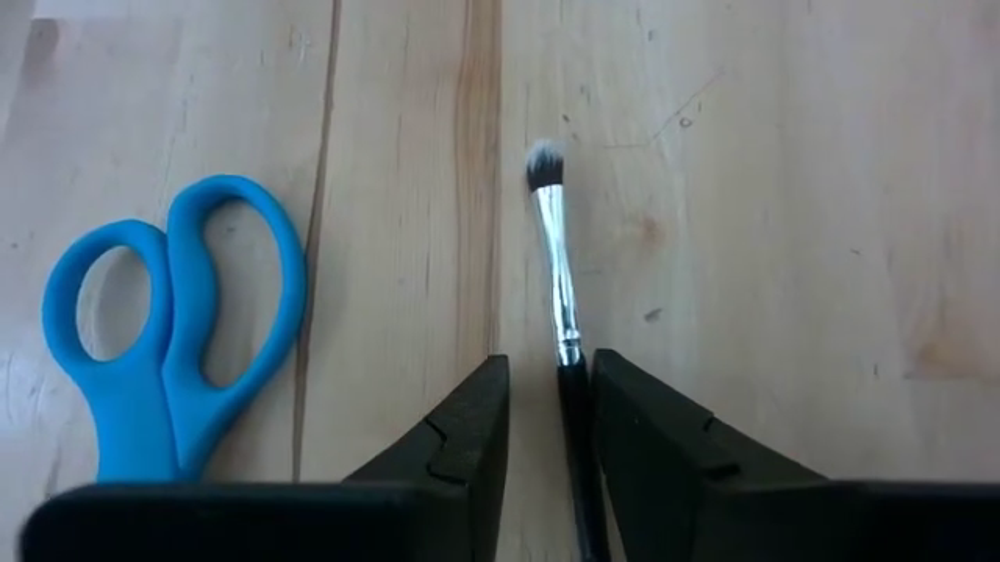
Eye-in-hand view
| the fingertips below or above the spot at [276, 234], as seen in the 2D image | Below. |
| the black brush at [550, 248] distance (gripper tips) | 0.027 m. |
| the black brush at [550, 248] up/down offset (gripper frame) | 0.024 m up. |
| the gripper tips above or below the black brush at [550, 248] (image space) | Below. |
